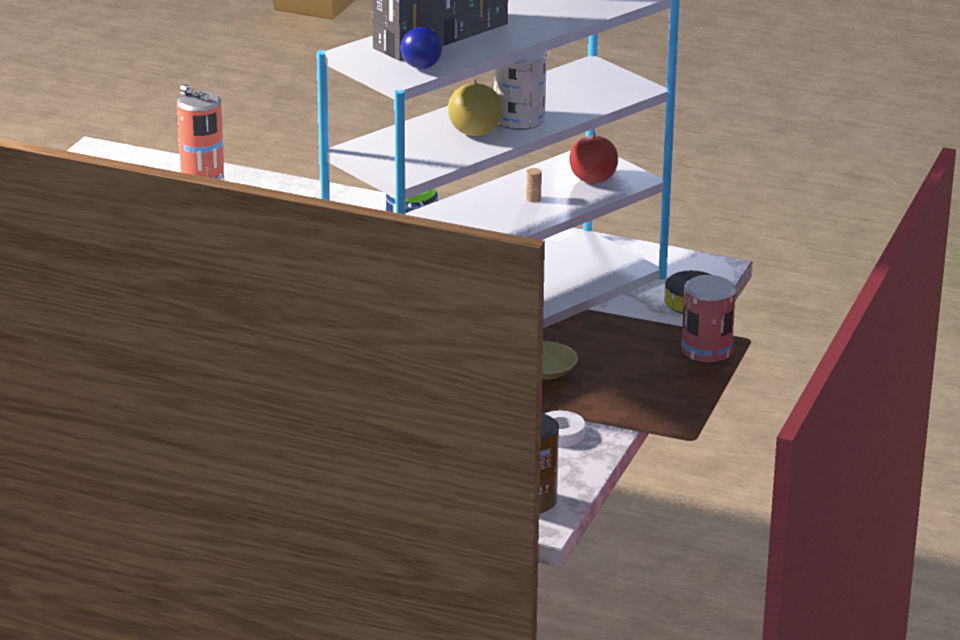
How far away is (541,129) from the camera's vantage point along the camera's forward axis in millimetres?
3895

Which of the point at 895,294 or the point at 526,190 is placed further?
the point at 526,190

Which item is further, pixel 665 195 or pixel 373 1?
pixel 665 195

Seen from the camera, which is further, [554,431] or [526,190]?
[526,190]

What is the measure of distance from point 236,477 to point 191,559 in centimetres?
16.2

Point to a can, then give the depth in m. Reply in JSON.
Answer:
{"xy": [200, 135], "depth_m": 4.053}

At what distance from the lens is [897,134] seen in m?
6.284

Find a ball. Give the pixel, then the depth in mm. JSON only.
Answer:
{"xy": [421, 48], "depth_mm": 3674}

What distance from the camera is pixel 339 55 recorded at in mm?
3749

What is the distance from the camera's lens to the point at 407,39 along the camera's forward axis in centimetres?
368.4

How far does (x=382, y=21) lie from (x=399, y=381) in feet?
2.090

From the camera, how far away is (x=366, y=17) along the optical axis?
22.513 ft

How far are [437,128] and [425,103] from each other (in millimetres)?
2531

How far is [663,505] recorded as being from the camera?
491.4cm

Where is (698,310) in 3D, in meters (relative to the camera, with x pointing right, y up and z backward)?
(0.313, 0.014, -3.900)

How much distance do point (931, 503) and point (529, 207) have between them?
1.282 m

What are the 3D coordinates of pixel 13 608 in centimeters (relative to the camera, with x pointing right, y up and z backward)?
(-64.1, -39.7, -374.5)

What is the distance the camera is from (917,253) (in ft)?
12.704

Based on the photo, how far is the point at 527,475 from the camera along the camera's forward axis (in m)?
3.313
